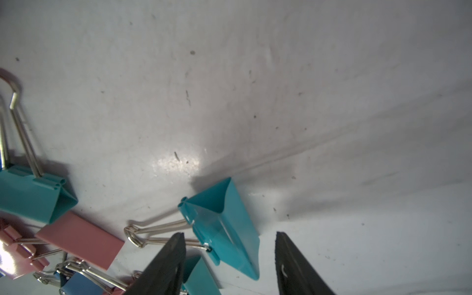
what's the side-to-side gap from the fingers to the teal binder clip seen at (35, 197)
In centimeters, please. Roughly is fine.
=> About 12 centimeters to the left.
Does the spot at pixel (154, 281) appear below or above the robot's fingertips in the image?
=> In the image, the spot at pixel (154, 281) is below the robot's fingertips.
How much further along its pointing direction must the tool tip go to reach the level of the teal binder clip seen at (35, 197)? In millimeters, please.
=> 13 millimeters along the approach axis.
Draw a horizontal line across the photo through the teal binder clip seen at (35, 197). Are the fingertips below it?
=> Yes.
